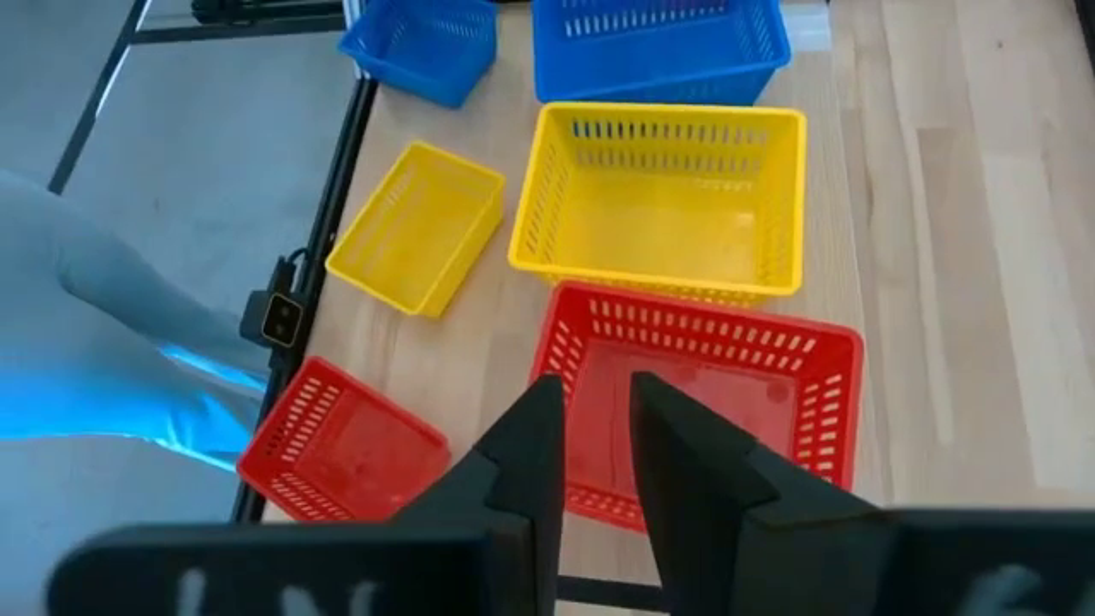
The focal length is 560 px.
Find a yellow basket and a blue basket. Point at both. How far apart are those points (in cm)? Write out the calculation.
Yellow basket: pixel (659, 213), depth: about 36.7 cm
Blue basket: pixel (420, 43), depth: about 66.6 cm
Offset across the image: about 34.2 cm
Depth offset = 66.6 - 36.7 = 29.9 cm
Total distance = sqrt(offset across the image^2 + depth offset^2) = sqrt(34.2^2 + 29.9^2) = 45.4 cm
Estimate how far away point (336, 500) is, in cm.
48.5
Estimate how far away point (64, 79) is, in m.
2.159
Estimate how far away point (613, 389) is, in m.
0.336
